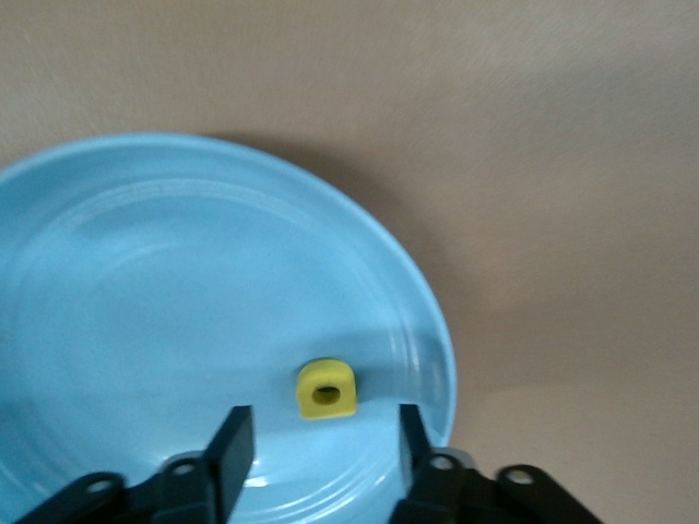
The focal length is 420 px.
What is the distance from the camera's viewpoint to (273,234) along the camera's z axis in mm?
159

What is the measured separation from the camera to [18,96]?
0.144 meters

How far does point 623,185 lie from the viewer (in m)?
0.161

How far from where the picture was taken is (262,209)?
0.155m

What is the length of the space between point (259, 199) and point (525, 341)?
126 millimetres

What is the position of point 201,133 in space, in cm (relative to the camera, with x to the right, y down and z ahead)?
(-5.4, -4.7, 15.0)

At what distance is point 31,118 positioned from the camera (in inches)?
5.76

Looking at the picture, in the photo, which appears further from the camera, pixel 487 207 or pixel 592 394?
pixel 592 394

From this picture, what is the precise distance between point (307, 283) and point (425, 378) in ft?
0.200

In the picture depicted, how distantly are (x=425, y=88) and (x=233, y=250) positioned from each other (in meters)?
0.091

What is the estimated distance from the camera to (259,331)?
0.173 meters

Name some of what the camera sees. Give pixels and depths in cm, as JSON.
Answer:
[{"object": "blue plate", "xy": [165, 296], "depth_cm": 16.7}]

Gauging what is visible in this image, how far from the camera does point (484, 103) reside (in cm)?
15.0

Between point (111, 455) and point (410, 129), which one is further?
point (111, 455)

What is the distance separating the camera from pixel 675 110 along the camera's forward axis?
0.153 meters

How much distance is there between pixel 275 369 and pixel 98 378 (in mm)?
75

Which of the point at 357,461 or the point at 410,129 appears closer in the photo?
the point at 410,129

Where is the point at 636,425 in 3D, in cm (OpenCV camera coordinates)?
(13.5, 7.5, 19.9)
